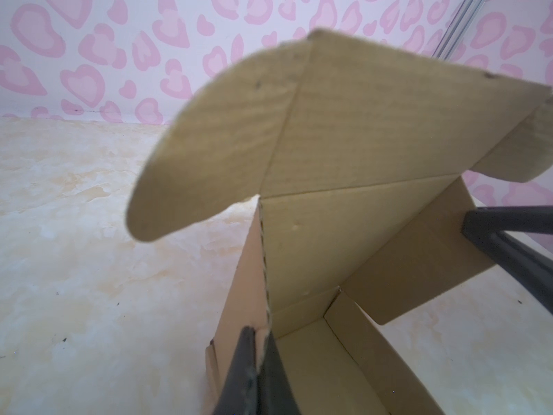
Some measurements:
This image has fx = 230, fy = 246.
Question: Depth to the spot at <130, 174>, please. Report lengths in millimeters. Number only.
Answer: 366

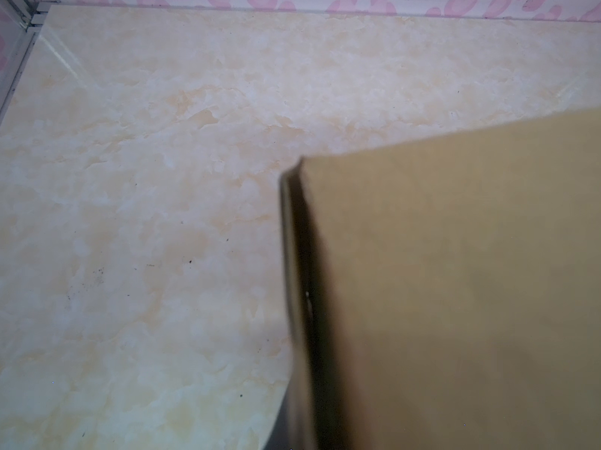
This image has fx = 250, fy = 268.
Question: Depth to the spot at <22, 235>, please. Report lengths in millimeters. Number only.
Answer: 311

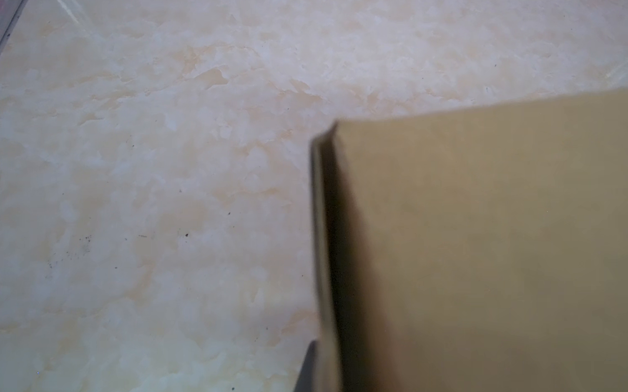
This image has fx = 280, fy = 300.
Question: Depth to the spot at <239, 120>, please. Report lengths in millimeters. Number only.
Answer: 354

